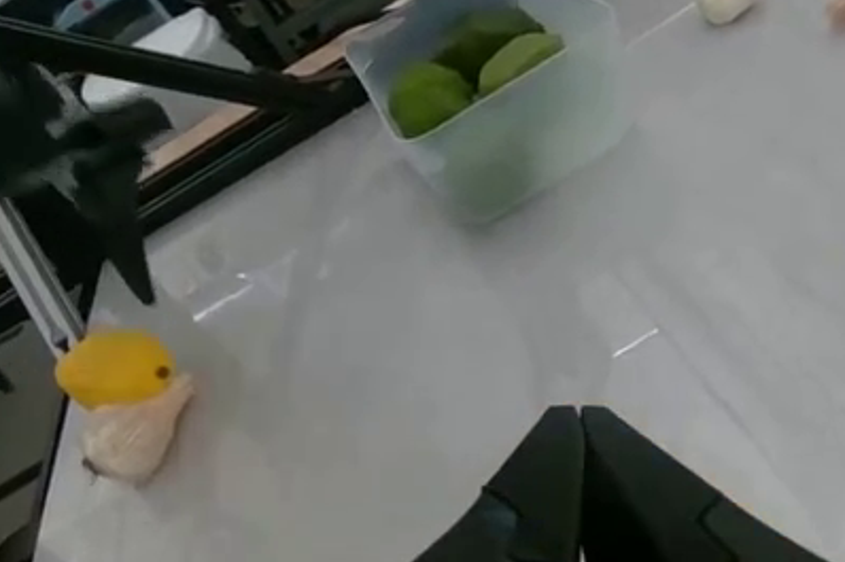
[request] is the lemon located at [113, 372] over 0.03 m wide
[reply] yes
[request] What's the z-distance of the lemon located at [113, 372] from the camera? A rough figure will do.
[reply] 0.35 m
